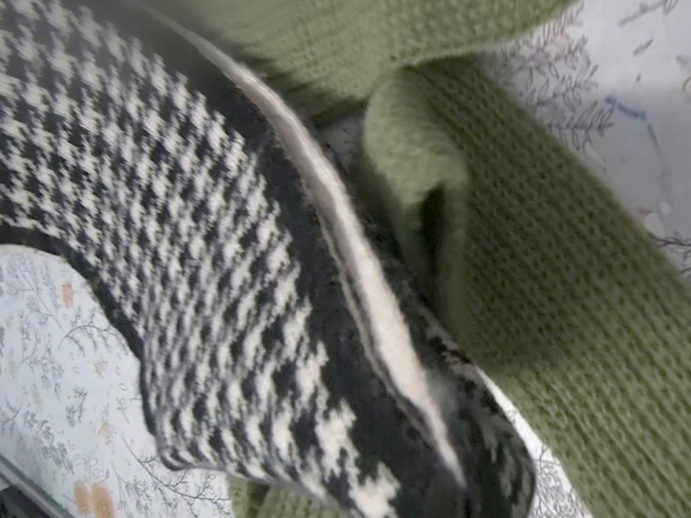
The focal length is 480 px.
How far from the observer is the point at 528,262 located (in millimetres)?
160

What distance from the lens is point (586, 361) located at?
0.15 metres

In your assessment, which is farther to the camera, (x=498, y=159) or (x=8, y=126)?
(x=8, y=126)

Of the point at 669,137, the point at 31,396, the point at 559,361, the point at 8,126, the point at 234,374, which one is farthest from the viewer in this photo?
the point at 31,396

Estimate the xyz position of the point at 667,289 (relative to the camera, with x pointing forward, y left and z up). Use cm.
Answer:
(13.2, -10.0, -0.9)

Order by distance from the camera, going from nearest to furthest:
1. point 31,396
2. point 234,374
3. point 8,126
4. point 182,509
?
point 234,374
point 8,126
point 182,509
point 31,396

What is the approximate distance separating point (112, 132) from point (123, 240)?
4.8 cm

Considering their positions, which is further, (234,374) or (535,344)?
(234,374)

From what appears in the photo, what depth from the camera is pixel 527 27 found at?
0.498ft

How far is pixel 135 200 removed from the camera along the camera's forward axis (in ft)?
0.82

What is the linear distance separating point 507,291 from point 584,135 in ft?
0.19

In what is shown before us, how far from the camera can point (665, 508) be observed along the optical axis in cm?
13.9

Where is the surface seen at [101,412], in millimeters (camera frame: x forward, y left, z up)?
(450, 182, -110)

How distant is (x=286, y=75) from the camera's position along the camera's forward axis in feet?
0.72

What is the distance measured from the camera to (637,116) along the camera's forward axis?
13.2 cm

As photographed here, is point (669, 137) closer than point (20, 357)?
Yes

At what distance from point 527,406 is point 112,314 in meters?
0.22

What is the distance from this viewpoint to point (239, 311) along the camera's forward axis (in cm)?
19.5

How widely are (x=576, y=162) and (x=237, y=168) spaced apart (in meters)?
0.12

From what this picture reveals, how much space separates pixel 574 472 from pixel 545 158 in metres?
0.10

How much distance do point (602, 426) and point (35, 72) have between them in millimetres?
279

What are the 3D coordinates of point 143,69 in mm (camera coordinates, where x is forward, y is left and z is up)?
(227, 82, 76)

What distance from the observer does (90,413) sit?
0.46 metres
